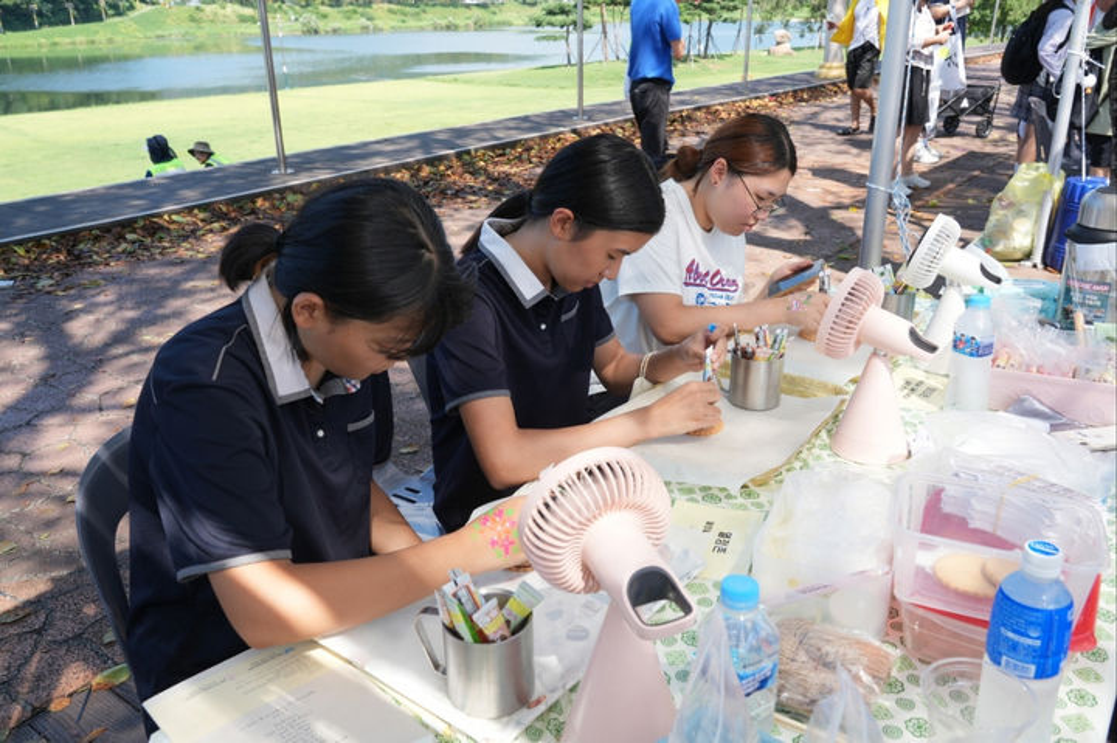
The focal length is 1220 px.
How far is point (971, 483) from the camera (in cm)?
151.6
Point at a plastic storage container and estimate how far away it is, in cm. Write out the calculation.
Position in the image: (989, 534)
Endpoints: (895, 540), (1103, 525)
Apparent size = √((1103 − 895)² + (540 − 525)²) = 209 px
Actual size ≈ 25.2 cm
Depth = focal length × actual size / apparent size = 1220 × 25.2 / 209 = 147.1 cm
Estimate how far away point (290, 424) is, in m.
1.578
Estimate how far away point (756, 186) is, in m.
2.495
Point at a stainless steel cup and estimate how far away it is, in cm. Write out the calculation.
Position in the image: (483, 666)
Endpoints: (414, 619), (531, 698)
Apparent size = √((531 − 414)² + (698 − 619)²) = 141 px
Actual size ≈ 15.1 cm
Depth = focal length × actual size / apparent size = 1220 × 15.1 / 141 = 130.7 cm
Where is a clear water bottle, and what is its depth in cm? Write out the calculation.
Position in the image: (751, 647)
Endpoints: (737, 576), (768, 731)
Apparent size = √((768 − 737)² + (731 − 576)²) = 158 px
Actual size ≈ 15.9 cm
Depth = focal length × actual size / apparent size = 1220 × 15.9 / 158 = 122.8 cm
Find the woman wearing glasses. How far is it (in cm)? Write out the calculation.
Position in the image: (711, 241)
Endpoints: (652, 349), (773, 120)
Apparent size = √((773 − 652)² + (349 − 120)²) = 259 px
Actual size ≈ 53.8 cm
Depth = focal length × actual size / apparent size = 1220 × 53.8 / 259 = 253.4 cm
